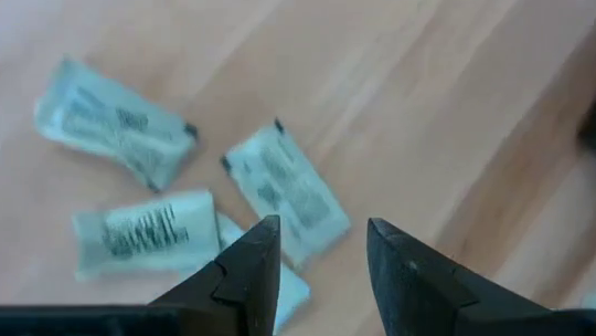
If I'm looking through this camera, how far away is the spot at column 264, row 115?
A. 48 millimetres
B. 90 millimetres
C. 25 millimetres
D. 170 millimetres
D
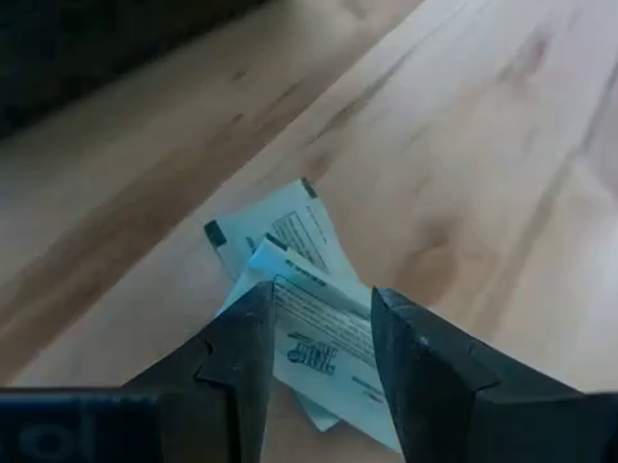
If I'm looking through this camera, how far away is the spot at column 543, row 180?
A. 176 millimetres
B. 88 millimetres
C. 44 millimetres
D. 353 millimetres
A
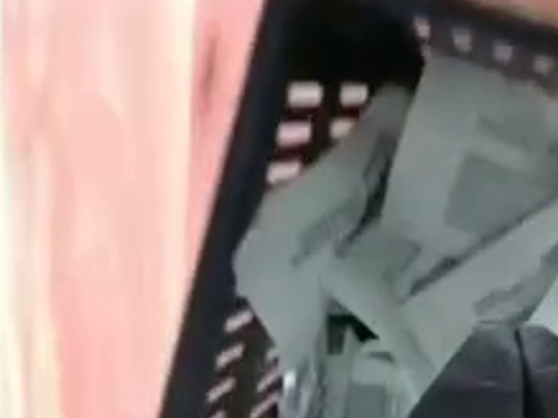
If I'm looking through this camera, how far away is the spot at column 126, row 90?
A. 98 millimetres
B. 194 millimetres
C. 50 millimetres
B
